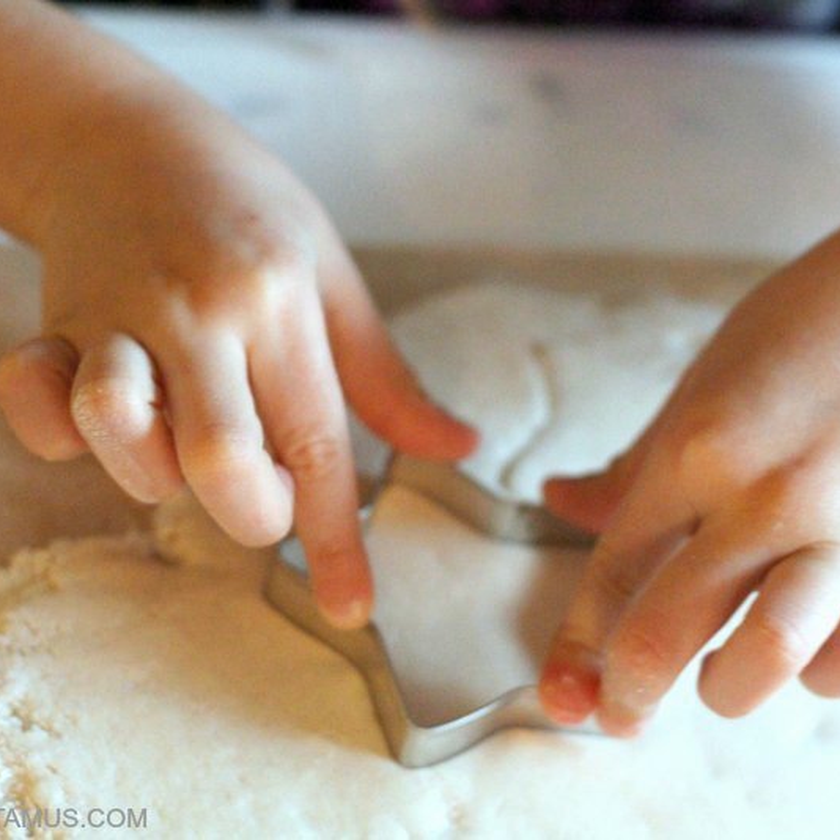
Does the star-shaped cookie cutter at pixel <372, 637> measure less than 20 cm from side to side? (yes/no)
Yes.
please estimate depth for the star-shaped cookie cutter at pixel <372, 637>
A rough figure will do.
14 in.
